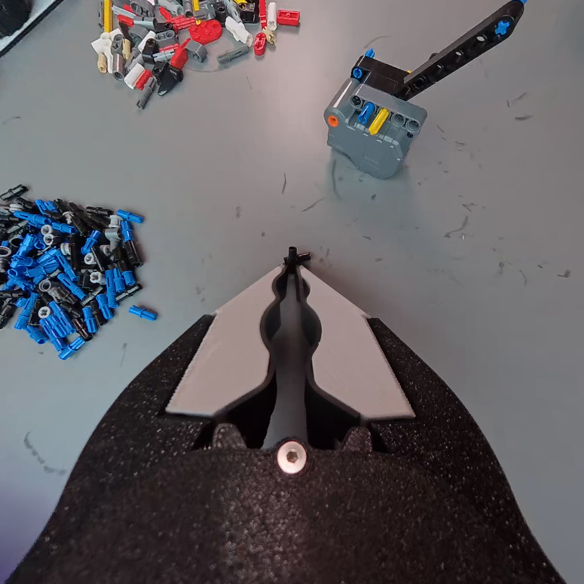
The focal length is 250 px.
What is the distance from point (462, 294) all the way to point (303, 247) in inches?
3.80

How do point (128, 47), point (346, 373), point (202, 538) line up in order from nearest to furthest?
1. point (202, 538)
2. point (346, 373)
3. point (128, 47)

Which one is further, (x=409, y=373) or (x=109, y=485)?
(x=409, y=373)

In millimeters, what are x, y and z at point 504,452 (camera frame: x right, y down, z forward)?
(109, 82, 127)

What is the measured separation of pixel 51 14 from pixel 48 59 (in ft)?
0.152

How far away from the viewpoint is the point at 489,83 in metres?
0.170

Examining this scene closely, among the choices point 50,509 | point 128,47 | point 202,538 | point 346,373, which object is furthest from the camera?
point 128,47

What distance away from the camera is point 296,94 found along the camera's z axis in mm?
180

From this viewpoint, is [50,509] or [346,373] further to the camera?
[50,509]

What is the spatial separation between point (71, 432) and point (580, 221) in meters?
0.321

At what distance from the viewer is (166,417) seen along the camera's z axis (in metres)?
0.063

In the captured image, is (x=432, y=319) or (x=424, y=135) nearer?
(x=432, y=319)

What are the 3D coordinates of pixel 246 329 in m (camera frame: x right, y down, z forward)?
(-0.016, 0.014, 0.091)

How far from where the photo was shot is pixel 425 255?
0.151 meters

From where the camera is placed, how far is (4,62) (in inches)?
8.11

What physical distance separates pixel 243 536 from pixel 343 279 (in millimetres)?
127

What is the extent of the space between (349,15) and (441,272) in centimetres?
20.2

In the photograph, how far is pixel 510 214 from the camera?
0.151 m

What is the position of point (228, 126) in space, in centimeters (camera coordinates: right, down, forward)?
(-4.4, -11.6, 17.9)

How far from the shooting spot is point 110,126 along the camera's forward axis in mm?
187

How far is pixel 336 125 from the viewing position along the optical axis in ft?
0.469

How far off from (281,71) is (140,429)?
231 millimetres

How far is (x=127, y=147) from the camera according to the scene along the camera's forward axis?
0.598ft
